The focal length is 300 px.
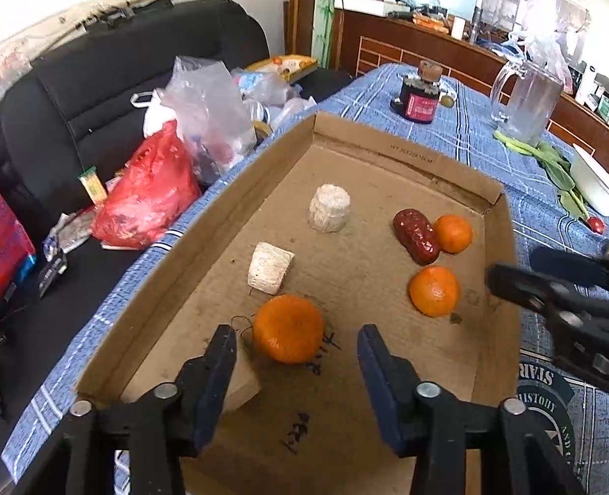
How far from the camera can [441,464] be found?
0.05 m

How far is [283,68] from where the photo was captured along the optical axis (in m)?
1.01

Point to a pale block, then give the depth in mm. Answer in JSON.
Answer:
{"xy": [246, 379], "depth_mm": 125}

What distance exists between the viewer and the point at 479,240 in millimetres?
242

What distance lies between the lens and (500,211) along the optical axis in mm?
235

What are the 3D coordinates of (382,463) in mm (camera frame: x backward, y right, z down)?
(-126, 42, 114)

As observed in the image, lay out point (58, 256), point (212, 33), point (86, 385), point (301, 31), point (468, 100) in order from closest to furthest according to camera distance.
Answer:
point (86, 385)
point (468, 100)
point (58, 256)
point (212, 33)
point (301, 31)

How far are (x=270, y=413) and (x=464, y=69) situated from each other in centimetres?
108.3

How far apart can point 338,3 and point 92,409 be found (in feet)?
4.20

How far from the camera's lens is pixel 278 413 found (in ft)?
0.46

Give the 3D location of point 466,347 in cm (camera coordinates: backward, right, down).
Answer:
(-17.4, 11.0, 6.7)

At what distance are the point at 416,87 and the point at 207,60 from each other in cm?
59.8

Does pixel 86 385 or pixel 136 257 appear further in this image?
pixel 136 257

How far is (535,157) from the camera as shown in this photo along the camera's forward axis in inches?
14.51

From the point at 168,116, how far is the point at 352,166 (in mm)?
551

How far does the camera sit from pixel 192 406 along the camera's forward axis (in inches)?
2.72

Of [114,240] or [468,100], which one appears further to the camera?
[114,240]

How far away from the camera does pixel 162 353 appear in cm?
15.2
